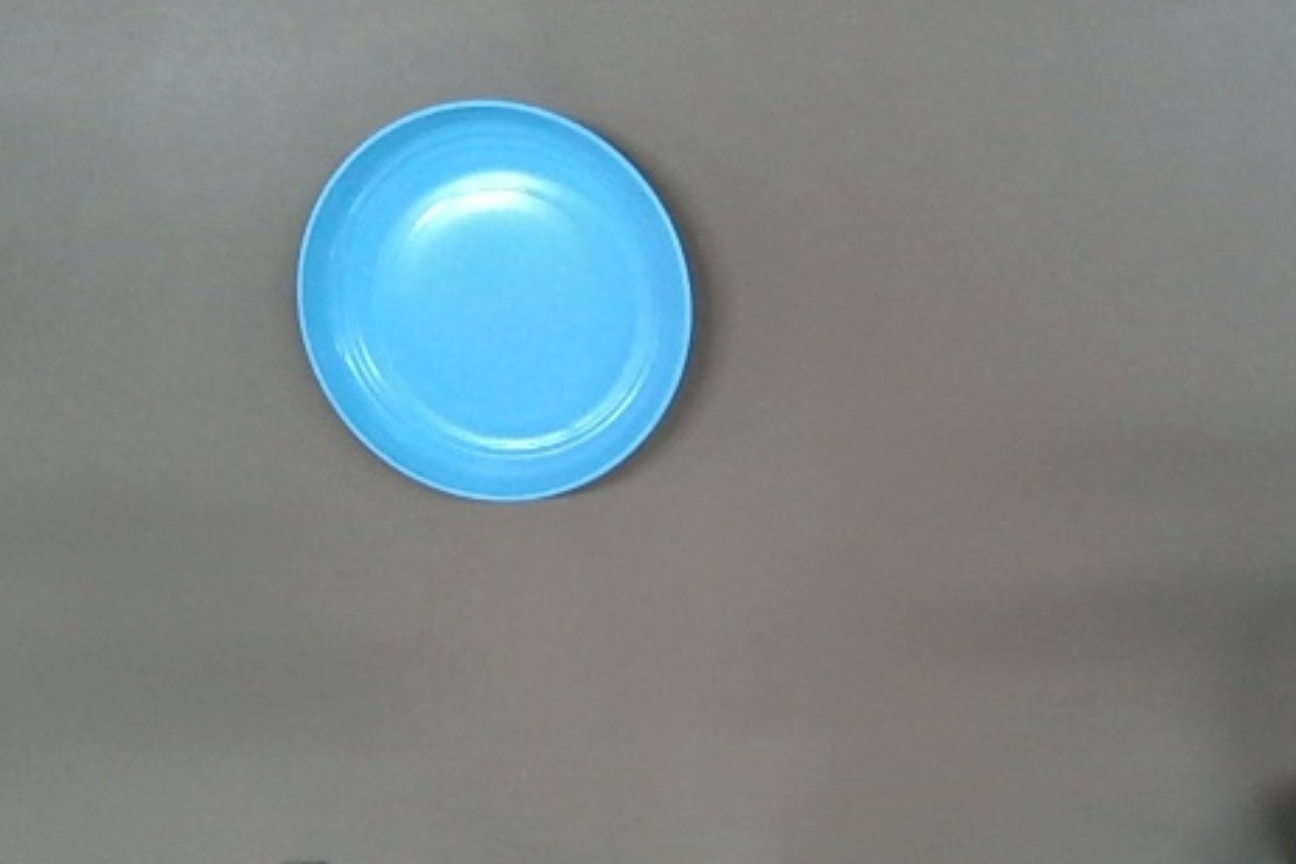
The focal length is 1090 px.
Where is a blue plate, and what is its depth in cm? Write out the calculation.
Pixel: (497, 295)
Endpoints: (495, 102), (495, 500)
Size in pixels = 500 - 102 = 398 px
Real size ≈ 20.1 cm
Distance from the camera = focal length × real size / size in pixels = 1090 × 20.1 / 398 = 55.0 cm
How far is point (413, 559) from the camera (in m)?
0.609
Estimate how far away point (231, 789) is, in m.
0.652
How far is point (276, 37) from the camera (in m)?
0.536
